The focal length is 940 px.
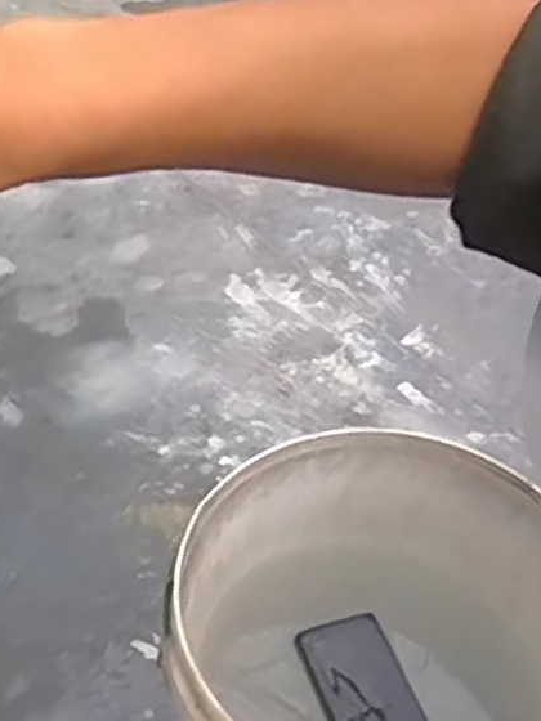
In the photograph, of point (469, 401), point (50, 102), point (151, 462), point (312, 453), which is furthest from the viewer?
point (469, 401)

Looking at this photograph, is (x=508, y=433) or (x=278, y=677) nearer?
(x=278, y=677)

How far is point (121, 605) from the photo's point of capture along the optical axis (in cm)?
104.1

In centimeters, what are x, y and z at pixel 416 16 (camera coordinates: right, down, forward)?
(5.0, -11.9, 33.5)

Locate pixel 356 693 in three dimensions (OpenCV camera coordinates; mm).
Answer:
(66, 256, 719)

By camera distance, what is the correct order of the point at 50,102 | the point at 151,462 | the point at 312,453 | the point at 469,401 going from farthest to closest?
the point at 469,401 → the point at 151,462 → the point at 312,453 → the point at 50,102

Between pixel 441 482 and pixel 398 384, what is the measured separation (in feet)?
1.885

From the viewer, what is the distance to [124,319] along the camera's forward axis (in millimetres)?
1386

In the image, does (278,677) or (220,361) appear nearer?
(278,677)

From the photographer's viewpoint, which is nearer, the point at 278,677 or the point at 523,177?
the point at 523,177

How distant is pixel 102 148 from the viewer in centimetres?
33.1

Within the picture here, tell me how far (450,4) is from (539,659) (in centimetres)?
57.2

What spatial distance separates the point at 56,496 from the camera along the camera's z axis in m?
1.169

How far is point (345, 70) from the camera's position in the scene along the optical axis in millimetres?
336

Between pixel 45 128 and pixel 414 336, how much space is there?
1132 mm

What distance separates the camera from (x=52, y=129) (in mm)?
321

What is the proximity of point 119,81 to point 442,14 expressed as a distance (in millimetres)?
114

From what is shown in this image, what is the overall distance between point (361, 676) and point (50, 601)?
452 mm

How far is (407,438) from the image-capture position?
0.761m

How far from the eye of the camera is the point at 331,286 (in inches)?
59.60

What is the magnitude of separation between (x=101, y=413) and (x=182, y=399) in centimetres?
11.3

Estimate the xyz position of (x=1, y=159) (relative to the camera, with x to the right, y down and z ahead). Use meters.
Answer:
(-0.092, -0.069, 0.322)

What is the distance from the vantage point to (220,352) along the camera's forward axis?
138.0cm
